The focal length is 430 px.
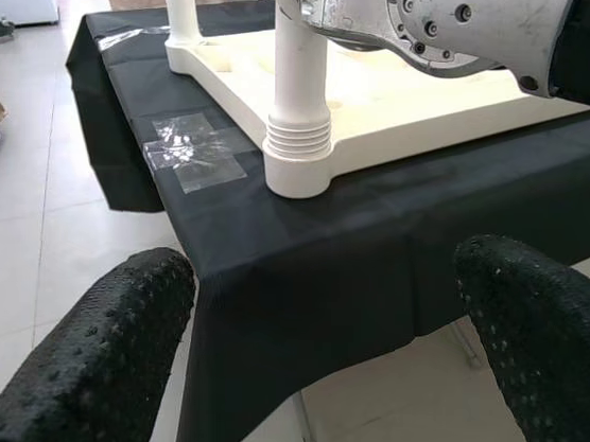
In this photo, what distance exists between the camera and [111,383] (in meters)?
0.063

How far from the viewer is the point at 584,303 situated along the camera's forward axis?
6.8 centimetres

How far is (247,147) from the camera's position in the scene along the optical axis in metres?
0.383

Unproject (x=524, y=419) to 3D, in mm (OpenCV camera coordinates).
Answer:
(41, 36, 77)

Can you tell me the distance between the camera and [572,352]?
2.60 inches

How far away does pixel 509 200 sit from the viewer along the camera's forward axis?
1.036ft

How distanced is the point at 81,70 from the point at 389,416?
0.937 meters

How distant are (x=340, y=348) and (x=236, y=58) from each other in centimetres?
38.5

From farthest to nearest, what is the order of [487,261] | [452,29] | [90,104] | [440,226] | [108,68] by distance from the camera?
[90,104]
[108,68]
[440,226]
[452,29]
[487,261]

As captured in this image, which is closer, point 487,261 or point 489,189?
point 487,261

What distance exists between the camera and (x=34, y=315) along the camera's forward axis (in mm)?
1117

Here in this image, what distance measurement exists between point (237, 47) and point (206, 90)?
0.103 metres

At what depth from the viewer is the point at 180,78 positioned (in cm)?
52.9

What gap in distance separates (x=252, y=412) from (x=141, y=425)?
0.249 m

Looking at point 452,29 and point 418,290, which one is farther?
point 418,290

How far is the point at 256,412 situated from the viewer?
302 millimetres

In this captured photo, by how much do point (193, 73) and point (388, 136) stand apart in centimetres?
29.2

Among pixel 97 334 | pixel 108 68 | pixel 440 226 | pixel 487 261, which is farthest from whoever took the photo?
pixel 108 68

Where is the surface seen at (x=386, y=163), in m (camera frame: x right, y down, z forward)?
(0.076, -0.047, 0.357)

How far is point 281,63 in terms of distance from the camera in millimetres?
295

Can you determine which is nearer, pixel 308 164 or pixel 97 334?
pixel 97 334

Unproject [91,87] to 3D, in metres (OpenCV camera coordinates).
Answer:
(-0.421, -0.277, 0.889)

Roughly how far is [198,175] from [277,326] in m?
0.142
